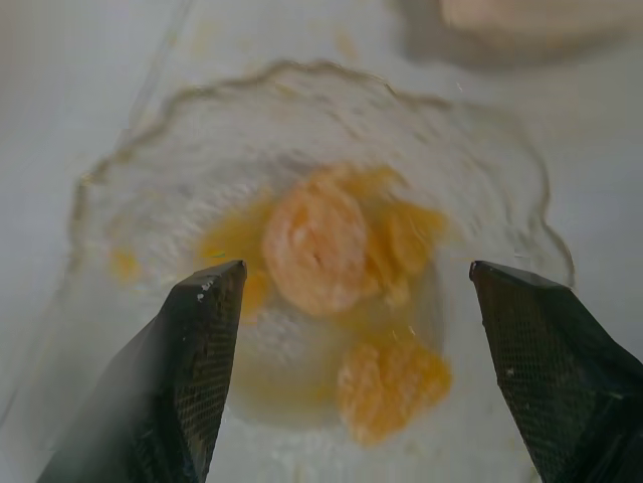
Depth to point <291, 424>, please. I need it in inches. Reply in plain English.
From the viewpoint of this photo, point <291, 424> is 7.4 inches away.
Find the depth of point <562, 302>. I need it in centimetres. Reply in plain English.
The distance from the camera to point <562, 302> is 7.2 centimetres.
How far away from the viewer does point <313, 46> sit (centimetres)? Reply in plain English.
Point <313, 46> has a depth from the camera of 19.3 centimetres.
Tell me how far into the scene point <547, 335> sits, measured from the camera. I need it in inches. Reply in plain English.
In camera coordinates, point <547, 335> has a depth of 2.7 inches.
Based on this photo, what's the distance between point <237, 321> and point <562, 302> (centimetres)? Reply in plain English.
From point <237, 321> to point <562, 302> it is 7.3 centimetres.
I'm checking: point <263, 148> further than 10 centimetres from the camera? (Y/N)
Y.
